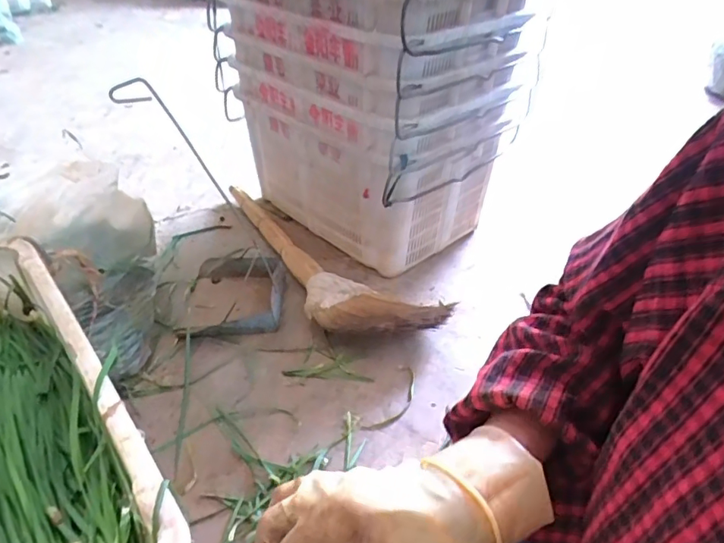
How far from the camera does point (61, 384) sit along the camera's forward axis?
2.312 ft

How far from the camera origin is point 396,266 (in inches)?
48.57

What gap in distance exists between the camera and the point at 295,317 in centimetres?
108.6

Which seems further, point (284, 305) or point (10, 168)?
point (10, 168)

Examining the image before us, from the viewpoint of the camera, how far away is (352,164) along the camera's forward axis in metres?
1.062

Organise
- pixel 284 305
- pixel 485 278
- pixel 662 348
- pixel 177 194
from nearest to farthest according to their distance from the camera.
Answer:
pixel 662 348 < pixel 284 305 < pixel 485 278 < pixel 177 194

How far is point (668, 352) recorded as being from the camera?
226 millimetres

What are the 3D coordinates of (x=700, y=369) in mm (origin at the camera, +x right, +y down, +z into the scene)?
(144, 42, 216)

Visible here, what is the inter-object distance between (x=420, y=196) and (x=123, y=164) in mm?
1045

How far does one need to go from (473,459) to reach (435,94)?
0.786 meters

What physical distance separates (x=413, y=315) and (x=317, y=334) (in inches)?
7.89

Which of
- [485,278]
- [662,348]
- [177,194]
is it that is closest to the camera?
[662,348]

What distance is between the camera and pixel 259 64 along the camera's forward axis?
1144mm

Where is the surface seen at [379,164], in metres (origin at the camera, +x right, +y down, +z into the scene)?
(0.034, -0.212, 1.003)

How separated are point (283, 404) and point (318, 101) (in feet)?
2.001

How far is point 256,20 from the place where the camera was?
1083 millimetres

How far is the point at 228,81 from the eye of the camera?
1.262 m

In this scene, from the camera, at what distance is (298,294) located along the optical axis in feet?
3.734

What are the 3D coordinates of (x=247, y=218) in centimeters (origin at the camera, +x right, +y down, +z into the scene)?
(-30.2, -14.2, 134.4)

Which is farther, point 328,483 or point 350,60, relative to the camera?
point 350,60

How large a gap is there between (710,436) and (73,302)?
969 millimetres

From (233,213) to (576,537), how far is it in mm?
1187

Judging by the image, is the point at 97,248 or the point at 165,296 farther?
the point at 165,296
